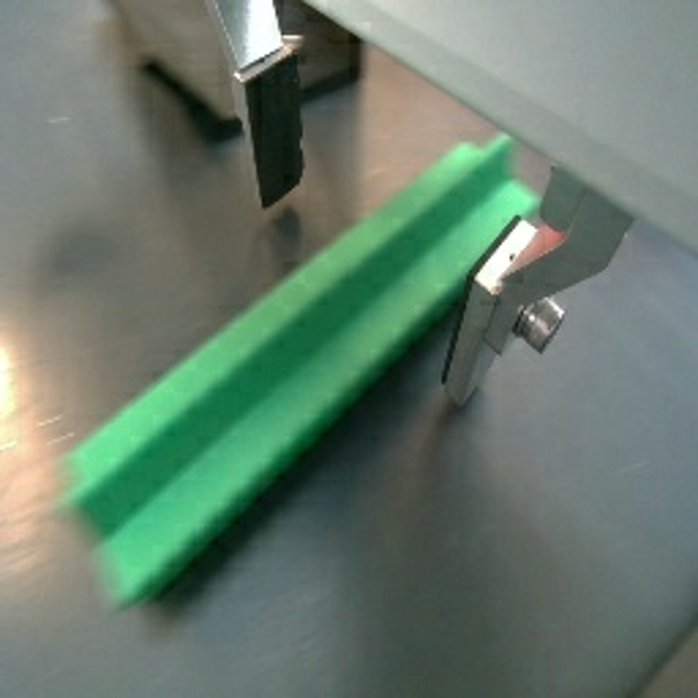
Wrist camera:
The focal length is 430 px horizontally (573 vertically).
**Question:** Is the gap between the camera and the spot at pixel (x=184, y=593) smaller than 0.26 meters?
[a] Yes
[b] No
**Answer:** [a] Yes

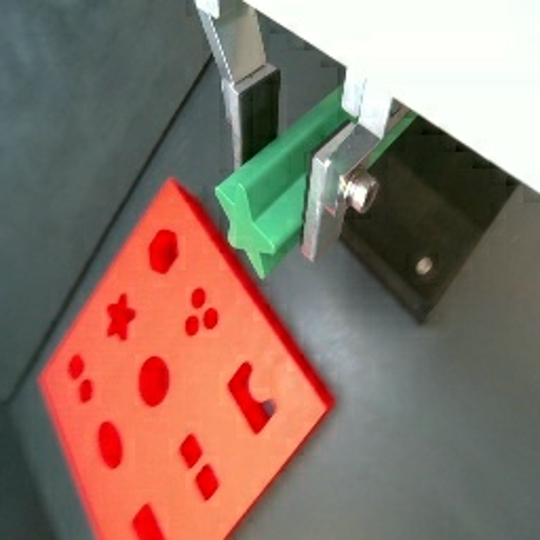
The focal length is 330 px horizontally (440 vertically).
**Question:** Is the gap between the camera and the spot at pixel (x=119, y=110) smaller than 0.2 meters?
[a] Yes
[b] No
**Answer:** [b] No

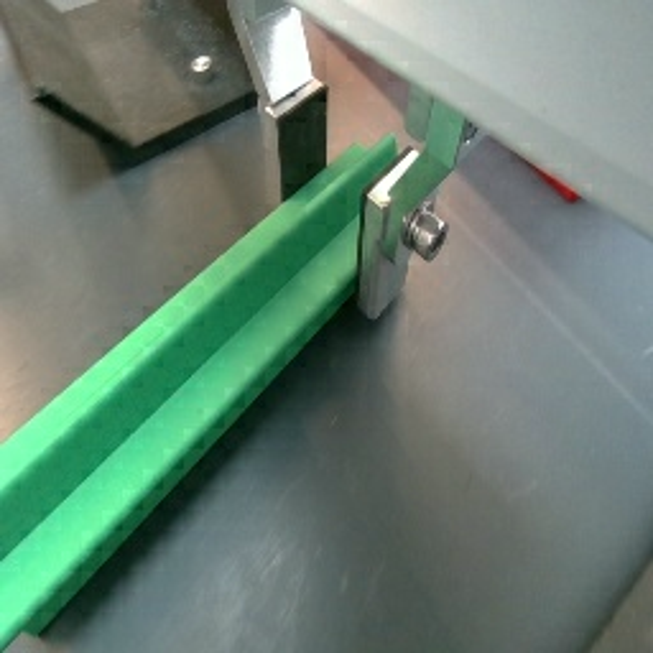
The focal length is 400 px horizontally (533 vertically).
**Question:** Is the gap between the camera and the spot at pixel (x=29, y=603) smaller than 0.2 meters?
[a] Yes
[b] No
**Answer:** [a] Yes

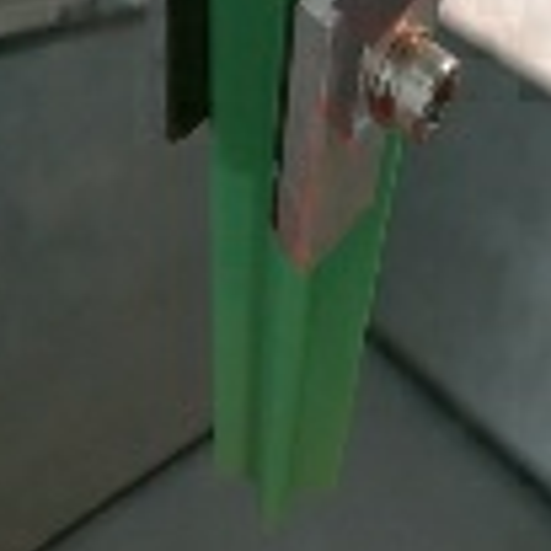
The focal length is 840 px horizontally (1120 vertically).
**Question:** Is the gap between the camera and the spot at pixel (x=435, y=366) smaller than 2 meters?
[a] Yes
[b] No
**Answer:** [a] Yes

